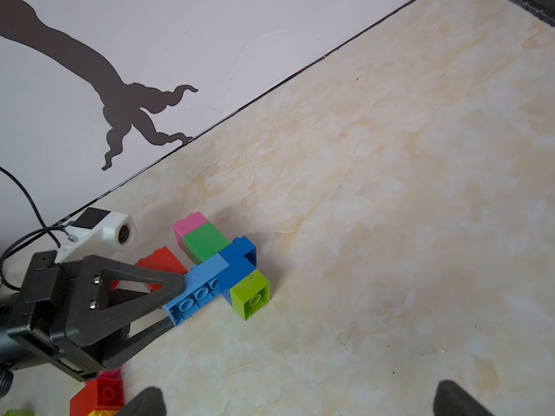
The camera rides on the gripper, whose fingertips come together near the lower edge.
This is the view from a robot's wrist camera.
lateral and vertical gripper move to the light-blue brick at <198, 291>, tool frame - left: 9.4 centimeters; down: 6.4 centimeters
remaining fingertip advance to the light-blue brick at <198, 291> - 14.6 centimeters
